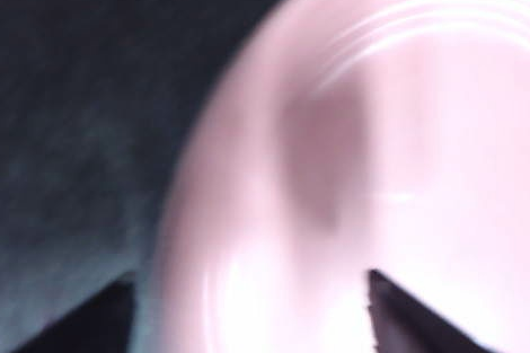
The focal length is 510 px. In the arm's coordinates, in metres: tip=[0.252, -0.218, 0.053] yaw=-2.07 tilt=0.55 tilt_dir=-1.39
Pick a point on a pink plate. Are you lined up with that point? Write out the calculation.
Pink plate: pixel (405, 124)
Spot straight below the gripper: (210, 262)
Error right in the image ≈ 0.071 m
Error up in the image ≈ 0.042 m
Image right, in the arm's axes = (cos(yaw), sin(yaw)) = (cos(-2.07), sin(-2.07)) = (-0.479, -0.878)
Image up, in the arm's axes = (-sin(yaw), cos(yaw)) = (0.878, -0.479)
Move = error right × image right + error up × image up = 0.071 × (-0.479, -0.878) + 0.042 × (0.878, -0.479) = (0.003, -0.082) m
Target = tip + move = (0.252, -0.218) + (0.003, -0.082) = (0.255, -0.300) m
Length of the move = √(0.003² + (-0.082)²) = 0.082 m
Lined up (within 0.02 m)? 0.082 ≥ 0.02, so no
